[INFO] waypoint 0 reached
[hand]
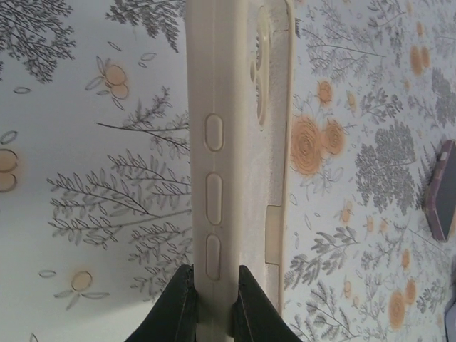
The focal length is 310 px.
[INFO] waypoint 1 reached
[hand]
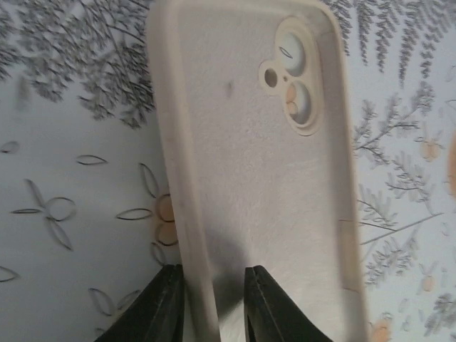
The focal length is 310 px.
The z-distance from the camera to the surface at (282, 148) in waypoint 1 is 115 millimeters.
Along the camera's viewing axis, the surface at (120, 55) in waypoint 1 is 84 millimeters out.
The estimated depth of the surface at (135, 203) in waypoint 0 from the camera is 146 millimeters.
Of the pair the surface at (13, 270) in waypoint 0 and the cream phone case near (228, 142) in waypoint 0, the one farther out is the surface at (13, 270) in waypoint 0.
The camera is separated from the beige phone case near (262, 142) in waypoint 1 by 110 millimeters.
